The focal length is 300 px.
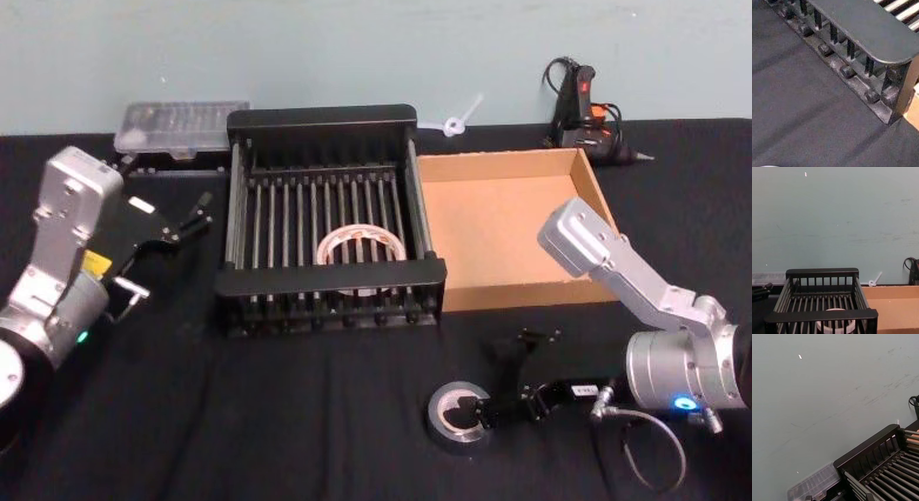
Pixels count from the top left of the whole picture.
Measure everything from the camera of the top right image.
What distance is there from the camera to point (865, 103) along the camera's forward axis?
250mm

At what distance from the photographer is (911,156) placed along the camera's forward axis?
8.78 inches

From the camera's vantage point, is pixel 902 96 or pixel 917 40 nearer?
pixel 917 40

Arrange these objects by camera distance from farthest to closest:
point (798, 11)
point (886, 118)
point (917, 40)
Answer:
point (798, 11) → point (886, 118) → point (917, 40)

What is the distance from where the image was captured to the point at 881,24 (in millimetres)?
181

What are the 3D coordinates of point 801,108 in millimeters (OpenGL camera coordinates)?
(-29, -21, -251)

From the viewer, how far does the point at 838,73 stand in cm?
26.6

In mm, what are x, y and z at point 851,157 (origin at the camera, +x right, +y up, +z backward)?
(12, -57, -224)

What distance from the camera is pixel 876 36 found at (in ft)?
0.575

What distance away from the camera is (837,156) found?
0.225 m

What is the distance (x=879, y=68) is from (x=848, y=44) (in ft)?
0.113

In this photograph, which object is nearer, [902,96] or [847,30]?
[847,30]

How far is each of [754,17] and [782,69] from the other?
0.081m

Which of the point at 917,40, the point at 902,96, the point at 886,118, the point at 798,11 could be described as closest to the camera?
the point at 917,40

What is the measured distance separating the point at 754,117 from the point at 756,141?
0.023 m

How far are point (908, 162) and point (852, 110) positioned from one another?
0.061m

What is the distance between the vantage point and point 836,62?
27.2 centimetres

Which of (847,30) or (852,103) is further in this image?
(852,103)

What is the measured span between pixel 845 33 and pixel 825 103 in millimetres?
87

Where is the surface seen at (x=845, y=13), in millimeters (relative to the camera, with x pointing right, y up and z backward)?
(6, 42, -188)

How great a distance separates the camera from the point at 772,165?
0.221 metres

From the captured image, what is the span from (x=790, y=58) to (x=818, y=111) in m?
0.065

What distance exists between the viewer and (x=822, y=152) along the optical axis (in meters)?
0.227
